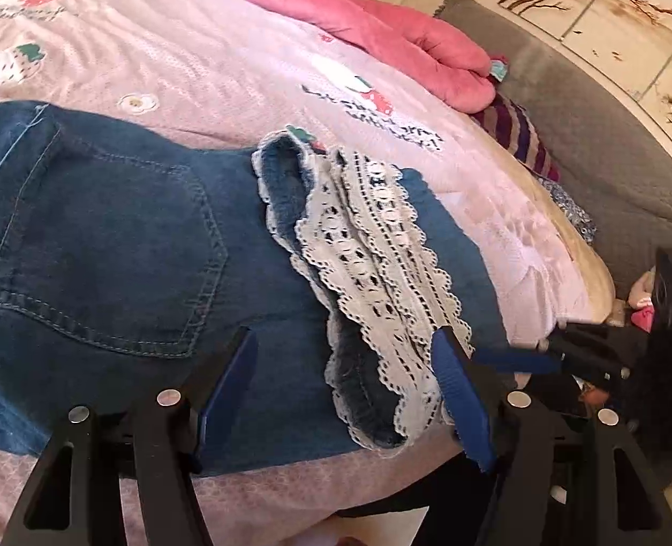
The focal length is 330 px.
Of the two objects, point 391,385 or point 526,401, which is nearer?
point 526,401

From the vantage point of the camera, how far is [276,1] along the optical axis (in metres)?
0.52

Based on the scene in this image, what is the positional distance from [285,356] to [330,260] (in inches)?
2.16

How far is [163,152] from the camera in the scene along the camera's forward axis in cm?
14.5

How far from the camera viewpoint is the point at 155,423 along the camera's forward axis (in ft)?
0.22

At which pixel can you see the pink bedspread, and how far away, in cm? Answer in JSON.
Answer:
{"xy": [214, 46], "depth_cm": 31.8}

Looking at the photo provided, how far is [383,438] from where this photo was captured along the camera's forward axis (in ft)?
0.46

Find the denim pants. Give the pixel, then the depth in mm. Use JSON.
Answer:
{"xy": [91, 255], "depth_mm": 100}

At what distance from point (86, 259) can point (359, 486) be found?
0.594ft

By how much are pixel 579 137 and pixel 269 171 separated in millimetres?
1566

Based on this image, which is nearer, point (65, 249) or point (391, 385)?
point (65, 249)

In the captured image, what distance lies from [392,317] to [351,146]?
0.23m

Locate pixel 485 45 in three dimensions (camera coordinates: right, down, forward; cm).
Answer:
(87.8, -131.9, 143.9)

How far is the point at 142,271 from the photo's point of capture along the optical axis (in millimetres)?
119

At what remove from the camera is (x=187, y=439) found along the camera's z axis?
0.218 feet

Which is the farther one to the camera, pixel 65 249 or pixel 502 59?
pixel 502 59

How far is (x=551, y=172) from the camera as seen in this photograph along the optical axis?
3.448 feet

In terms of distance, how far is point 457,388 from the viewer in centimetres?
9.1

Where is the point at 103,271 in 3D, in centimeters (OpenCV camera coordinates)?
(-8.8, 0.1, 10.3)
